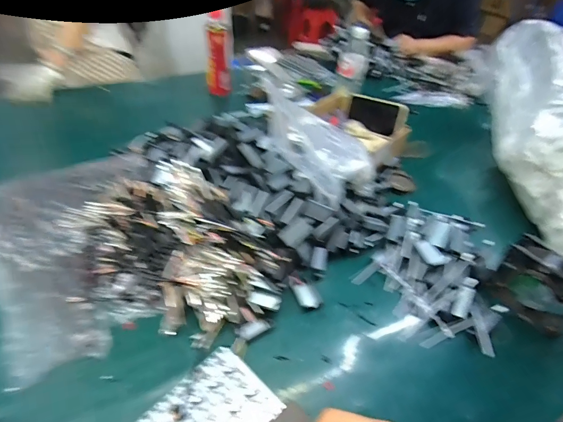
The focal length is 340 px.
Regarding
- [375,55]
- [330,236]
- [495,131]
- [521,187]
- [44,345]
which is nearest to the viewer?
[44,345]

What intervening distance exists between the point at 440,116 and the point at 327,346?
977mm

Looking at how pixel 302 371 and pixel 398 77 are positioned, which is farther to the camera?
pixel 398 77

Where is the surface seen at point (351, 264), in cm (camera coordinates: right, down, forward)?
(12.5, 9.6, 60.7)

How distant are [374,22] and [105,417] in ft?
5.270

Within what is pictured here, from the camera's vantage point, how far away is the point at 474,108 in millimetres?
1073

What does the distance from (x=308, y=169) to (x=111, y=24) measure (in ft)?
3.421

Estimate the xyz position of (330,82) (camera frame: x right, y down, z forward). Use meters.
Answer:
(0.161, -0.417, 1.102)

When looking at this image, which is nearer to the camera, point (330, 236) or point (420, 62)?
point (330, 236)

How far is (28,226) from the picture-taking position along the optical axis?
517 millimetres

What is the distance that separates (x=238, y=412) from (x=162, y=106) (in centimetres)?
112.7

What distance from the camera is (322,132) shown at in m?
0.672

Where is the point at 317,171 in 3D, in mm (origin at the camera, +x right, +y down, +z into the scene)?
(59, -64, 554)

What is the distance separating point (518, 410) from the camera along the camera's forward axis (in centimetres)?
45.3

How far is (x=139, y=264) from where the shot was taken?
0.520 metres

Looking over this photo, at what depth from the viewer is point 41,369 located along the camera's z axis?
439 millimetres

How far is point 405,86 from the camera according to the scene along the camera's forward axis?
118.4 cm

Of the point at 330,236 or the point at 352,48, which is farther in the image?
the point at 352,48

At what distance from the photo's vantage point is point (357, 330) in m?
0.522

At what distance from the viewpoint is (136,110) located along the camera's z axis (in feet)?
4.383

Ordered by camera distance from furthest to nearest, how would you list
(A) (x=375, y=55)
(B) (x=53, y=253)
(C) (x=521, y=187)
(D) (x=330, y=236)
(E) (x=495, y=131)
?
1. (A) (x=375, y=55)
2. (E) (x=495, y=131)
3. (C) (x=521, y=187)
4. (D) (x=330, y=236)
5. (B) (x=53, y=253)

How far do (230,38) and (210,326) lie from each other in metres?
1.828

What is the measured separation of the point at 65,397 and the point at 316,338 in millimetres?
329
